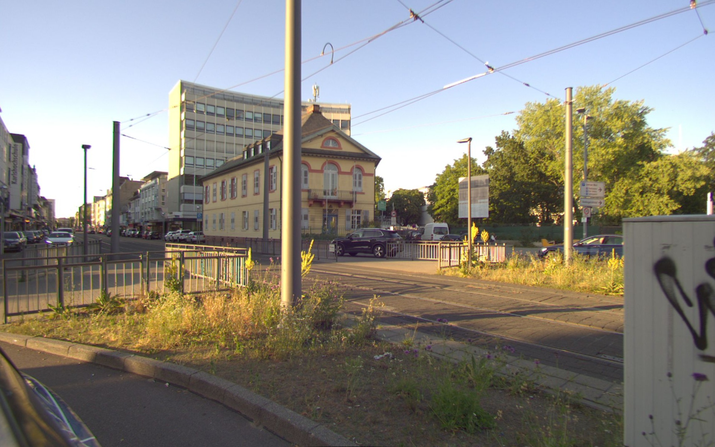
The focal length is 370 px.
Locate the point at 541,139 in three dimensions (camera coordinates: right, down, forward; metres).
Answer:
(26.49, -11.15, 51.84)

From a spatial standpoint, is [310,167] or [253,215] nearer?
[310,167]

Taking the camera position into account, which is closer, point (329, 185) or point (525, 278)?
point (525, 278)

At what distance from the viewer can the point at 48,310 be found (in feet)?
21.7

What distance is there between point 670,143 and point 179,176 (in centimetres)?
7420

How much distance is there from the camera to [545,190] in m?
53.3

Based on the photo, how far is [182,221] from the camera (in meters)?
64.0

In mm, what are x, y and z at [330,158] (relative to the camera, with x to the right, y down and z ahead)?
(-2082, -6080, 36622)

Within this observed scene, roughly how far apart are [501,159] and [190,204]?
189 ft

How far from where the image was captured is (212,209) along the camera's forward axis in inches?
2014

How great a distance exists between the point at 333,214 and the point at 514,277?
2845cm

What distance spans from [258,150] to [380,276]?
3373 cm

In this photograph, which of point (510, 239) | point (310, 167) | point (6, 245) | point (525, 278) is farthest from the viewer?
point (510, 239)

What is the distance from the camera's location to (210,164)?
225 feet

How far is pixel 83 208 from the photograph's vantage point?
47.3ft

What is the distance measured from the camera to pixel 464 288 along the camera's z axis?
9587 mm

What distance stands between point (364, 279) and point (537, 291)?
4694mm

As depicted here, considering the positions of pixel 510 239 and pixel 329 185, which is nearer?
pixel 329 185

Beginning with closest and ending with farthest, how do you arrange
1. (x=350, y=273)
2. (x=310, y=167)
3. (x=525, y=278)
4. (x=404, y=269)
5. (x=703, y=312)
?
(x=703, y=312) < (x=525, y=278) < (x=350, y=273) < (x=404, y=269) < (x=310, y=167)

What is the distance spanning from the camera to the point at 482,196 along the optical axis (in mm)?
53927

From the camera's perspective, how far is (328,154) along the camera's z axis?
119ft

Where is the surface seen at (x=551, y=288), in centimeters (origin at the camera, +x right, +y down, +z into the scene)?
(520, 167, 967)

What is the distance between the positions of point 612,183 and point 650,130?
32.3 ft
